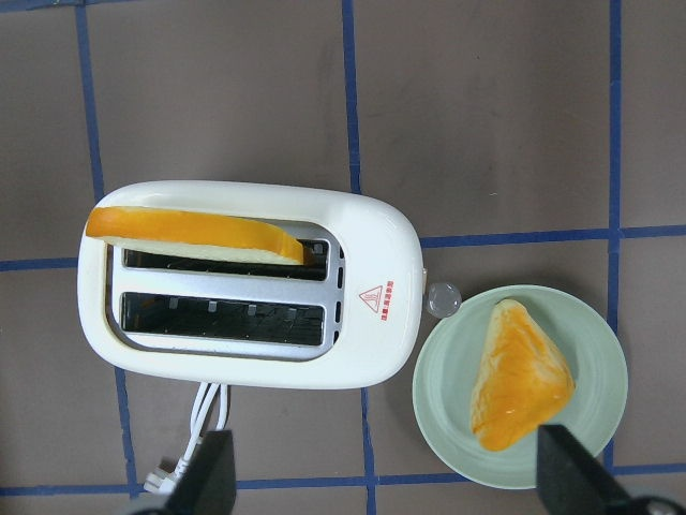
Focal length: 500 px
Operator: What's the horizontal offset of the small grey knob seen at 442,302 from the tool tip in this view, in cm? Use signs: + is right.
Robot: 5.0
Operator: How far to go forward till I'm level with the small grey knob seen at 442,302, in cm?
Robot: 16.5
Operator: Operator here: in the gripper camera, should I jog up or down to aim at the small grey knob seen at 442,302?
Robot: up
